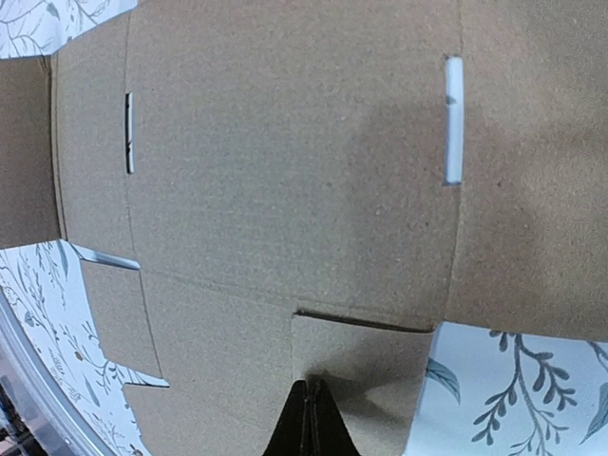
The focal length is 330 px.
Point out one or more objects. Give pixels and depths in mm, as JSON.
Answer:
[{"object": "box", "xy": [285, 190], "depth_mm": 84}]

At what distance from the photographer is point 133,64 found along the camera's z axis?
95mm

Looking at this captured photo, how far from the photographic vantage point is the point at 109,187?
111 millimetres

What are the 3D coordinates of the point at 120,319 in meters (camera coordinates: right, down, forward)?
(-0.087, 0.044, 0.131)

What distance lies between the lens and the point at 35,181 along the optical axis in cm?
12.3

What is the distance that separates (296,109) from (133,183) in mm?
67

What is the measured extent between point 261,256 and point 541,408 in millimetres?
100

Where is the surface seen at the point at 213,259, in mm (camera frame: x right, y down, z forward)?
(-29, 10, 99)

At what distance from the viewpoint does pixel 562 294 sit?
6.3 centimetres

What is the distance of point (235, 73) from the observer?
82 millimetres

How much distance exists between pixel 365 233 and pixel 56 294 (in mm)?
191

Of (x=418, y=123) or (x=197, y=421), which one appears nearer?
(x=418, y=123)

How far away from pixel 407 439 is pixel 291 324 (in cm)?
5.7

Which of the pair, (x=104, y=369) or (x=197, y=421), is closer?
(x=197, y=421)

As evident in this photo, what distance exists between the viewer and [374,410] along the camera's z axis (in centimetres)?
9.0

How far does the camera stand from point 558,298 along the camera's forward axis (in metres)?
0.063

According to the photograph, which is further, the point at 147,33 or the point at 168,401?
the point at 168,401

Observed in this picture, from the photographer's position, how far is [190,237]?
10.0 centimetres
